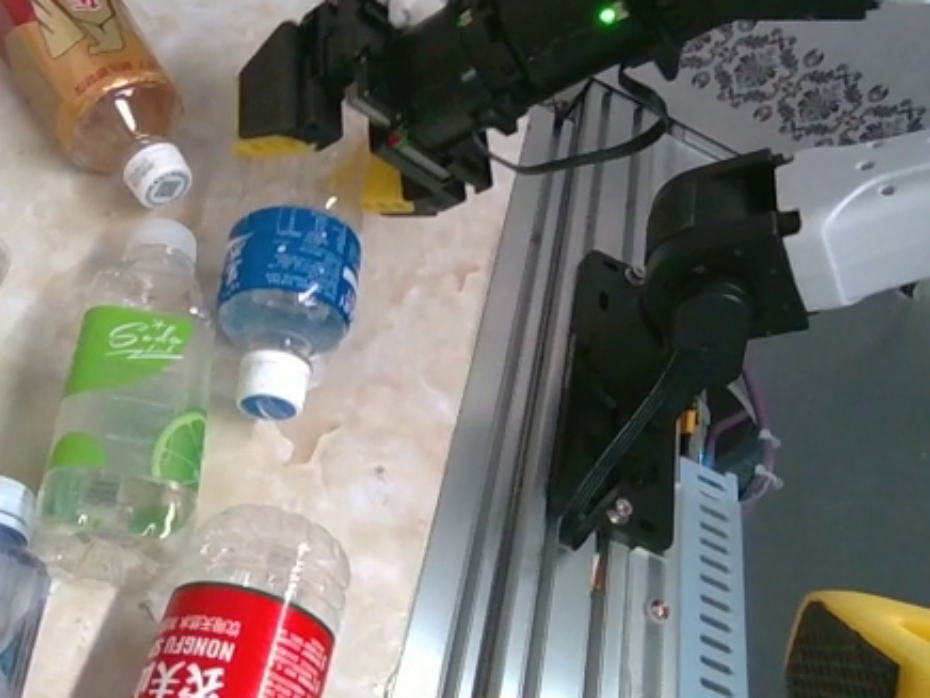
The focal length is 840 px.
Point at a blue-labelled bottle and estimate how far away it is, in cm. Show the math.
Pixel: (291, 265)
Edges: (222, 275), (356, 287)
Size in pixels = sqrt((356 - 222)^2 + (287 - 275)^2) = 135 px
Real size ≈ 6.1 cm
Depth = focal length * real size / size in pixels = 840 * 6.1 / 135 = 38.0 cm
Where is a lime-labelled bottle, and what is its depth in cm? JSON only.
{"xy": [120, 483], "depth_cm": 29.7}
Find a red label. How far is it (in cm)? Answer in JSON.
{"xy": [235, 675], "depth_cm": 26.7}
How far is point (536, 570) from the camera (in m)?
0.405
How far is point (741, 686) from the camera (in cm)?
40.6
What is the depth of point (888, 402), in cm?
57.7
